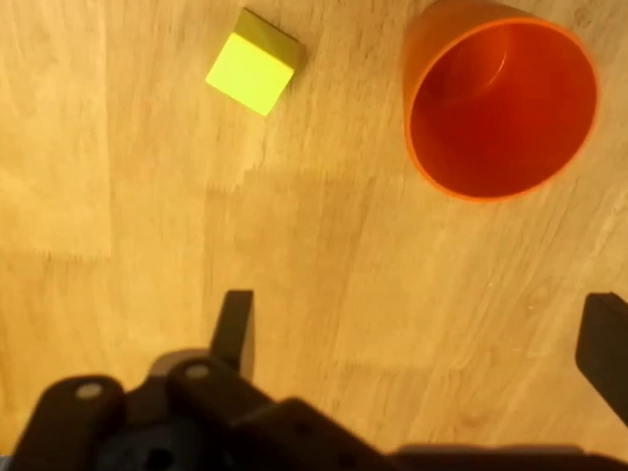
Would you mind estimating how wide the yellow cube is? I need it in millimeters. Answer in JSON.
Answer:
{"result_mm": 34}
